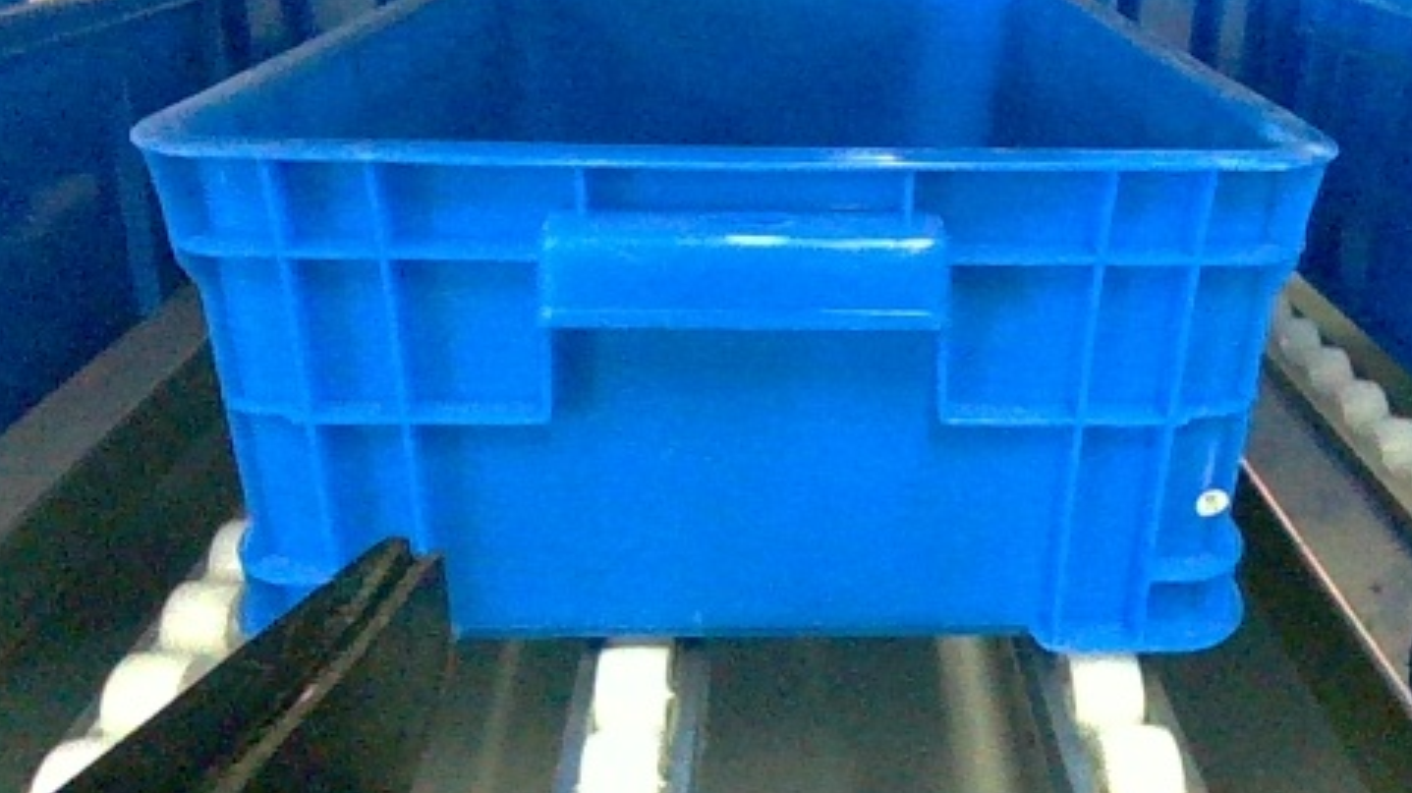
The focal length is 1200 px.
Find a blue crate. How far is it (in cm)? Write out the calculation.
Location: (708, 293)
Endpoints: (197, 283), (1267, 311)
Span in the image = sqrt((1267 - 197)^2 + (311 - 283)^2) = 1070 px
Physical span: about 28.8 cm
Distance from the camera = focal length * physical span / span in the image = 1200 * 28.8 / 1070 = 32.3 cm
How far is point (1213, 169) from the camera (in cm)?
30.3
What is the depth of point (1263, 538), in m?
0.415
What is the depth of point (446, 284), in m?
0.310
